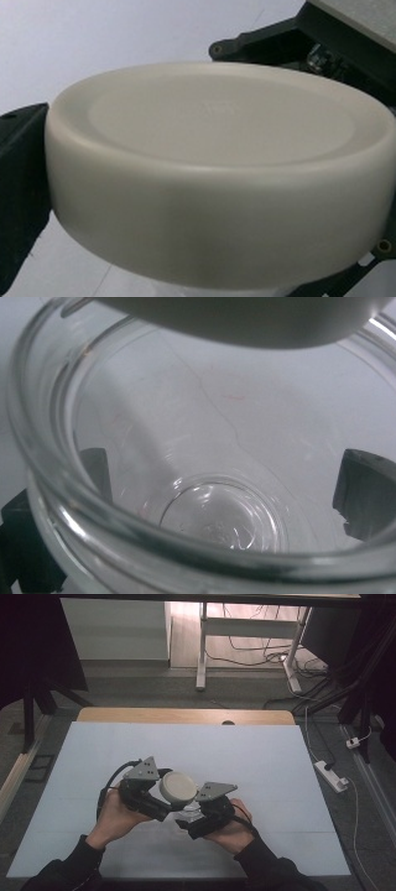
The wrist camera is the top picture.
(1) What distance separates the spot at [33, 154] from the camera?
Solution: The spot at [33, 154] sits about 8.1 cm away.
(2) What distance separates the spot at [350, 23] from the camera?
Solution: The spot at [350, 23] sits about 11.4 cm away.
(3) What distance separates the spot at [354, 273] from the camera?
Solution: The spot at [354, 273] sits about 14.6 cm away.
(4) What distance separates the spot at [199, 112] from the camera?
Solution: The spot at [199, 112] sits about 8.3 cm away.
